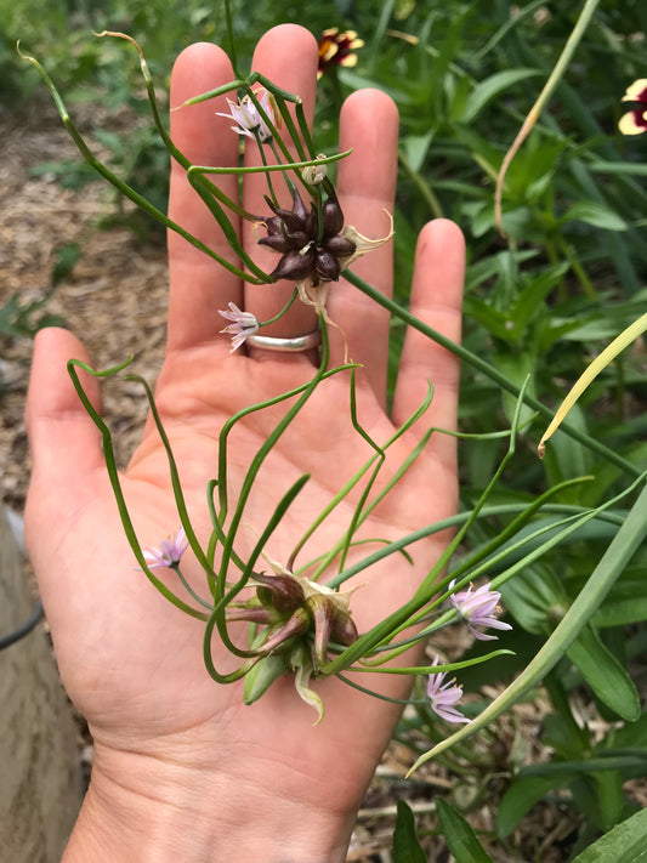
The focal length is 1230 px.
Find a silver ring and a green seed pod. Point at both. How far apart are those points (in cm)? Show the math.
Silver ring: pixel (285, 342), depth ≈ 35.8 cm
Green seed pod: pixel (264, 676), depth ≈ 29.4 cm
Gap in the image plane ≈ 8.5 cm
Depth gap = 35.8 - 29.4 = 6.4 cm
Total distance = sqrt(gap in the image plane^2 + depth gap^2) = sqrt(8.5^2 + 6.4^2) = 10.6 cm
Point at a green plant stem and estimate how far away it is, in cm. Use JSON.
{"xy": [489, 372], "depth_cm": 30.8}
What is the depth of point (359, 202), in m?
0.36
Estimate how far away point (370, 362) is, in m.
0.37
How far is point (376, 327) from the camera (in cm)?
36.7
